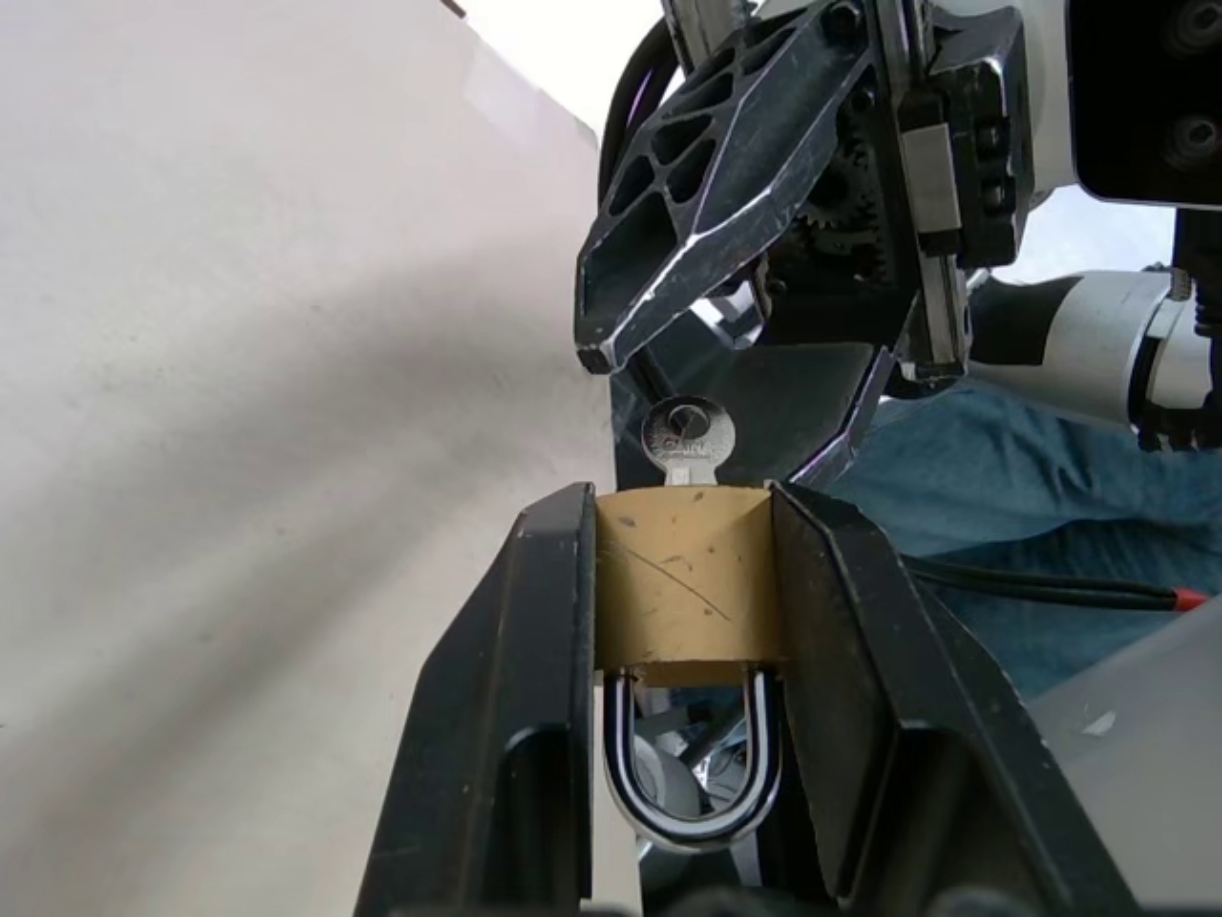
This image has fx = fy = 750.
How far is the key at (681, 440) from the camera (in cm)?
11.7
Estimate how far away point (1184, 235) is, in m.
0.136
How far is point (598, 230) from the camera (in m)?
0.099
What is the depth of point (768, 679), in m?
0.091
